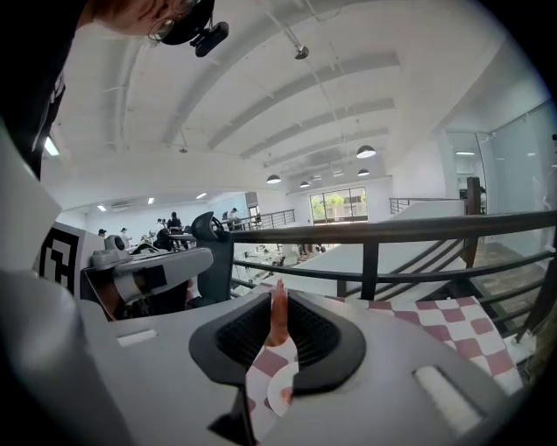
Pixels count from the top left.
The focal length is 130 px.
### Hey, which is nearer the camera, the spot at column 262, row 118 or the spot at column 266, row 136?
The spot at column 262, row 118

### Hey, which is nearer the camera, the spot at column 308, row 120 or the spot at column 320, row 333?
The spot at column 320, row 333

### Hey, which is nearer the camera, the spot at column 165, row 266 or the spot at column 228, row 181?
The spot at column 165, row 266

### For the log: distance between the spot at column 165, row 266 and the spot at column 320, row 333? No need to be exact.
14 cm

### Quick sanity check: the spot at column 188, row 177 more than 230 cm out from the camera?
Yep

